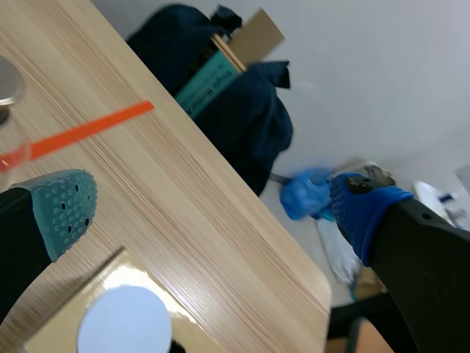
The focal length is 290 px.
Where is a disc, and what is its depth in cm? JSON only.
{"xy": [124, 323], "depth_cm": 22.2}
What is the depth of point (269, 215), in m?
0.590
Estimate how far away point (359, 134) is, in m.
1.749
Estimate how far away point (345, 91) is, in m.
1.390
